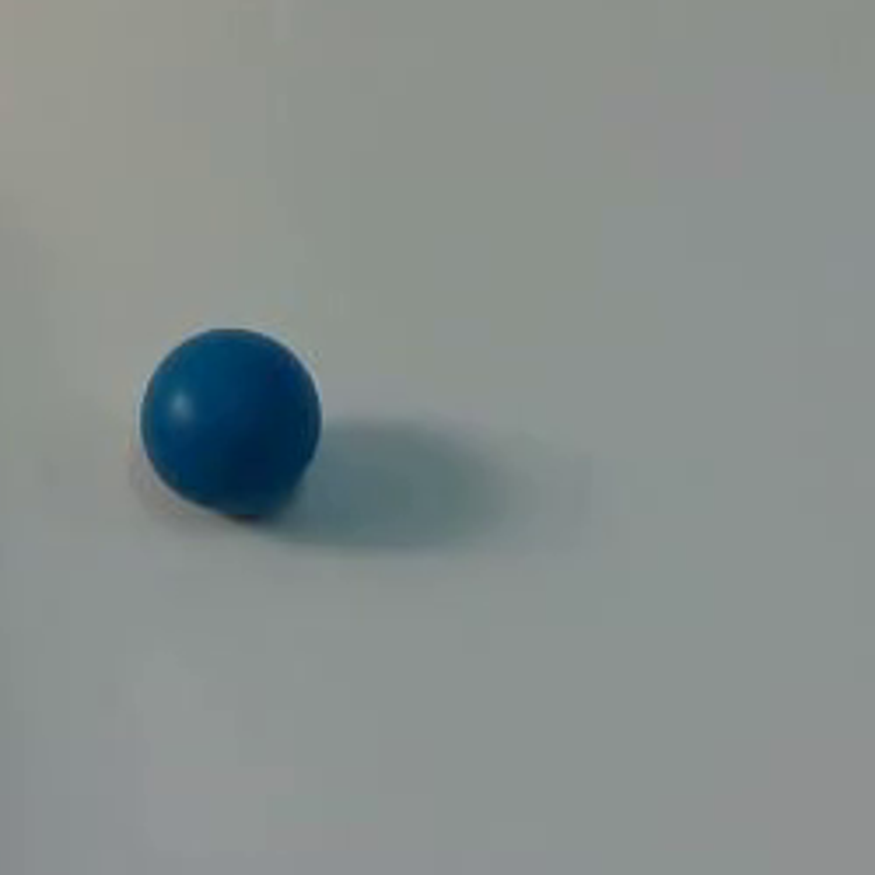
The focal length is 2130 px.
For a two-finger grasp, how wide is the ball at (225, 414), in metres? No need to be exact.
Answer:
My estimate is 0.04 metres.
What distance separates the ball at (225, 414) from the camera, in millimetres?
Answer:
Around 467 millimetres.
